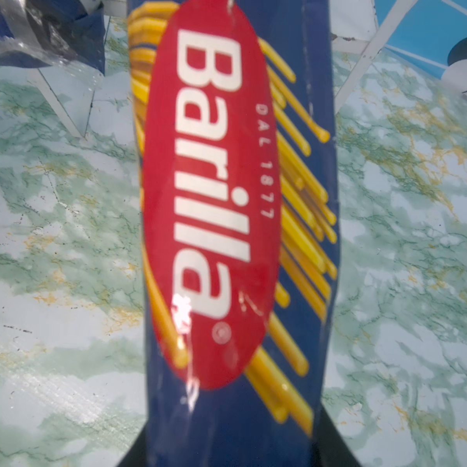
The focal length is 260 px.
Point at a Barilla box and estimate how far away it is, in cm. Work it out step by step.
Location: (232, 81)
Opposite edges: (143, 236), (338, 228)
Span in the image = sqrt((338 - 143)^2 + (236 - 228)^2) = 195 px
Real span ≈ 4.9 cm
Depth = focal length * real span / span in the image = 260 * 4.9 / 195 = 6.5 cm
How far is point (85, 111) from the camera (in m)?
0.333
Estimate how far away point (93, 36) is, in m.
0.152
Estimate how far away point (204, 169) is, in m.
0.062
